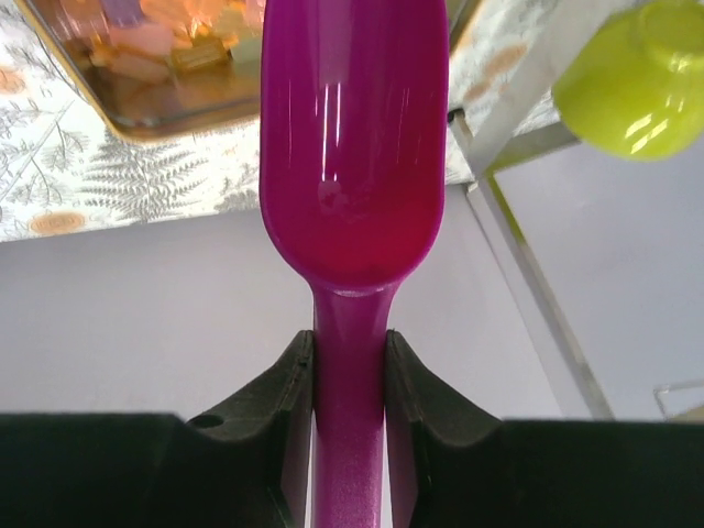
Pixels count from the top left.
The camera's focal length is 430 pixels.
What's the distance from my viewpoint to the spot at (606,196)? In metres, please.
0.584
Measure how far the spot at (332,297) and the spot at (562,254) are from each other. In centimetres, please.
60.6
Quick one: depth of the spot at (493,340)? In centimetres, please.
66.4
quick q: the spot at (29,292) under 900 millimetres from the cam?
yes
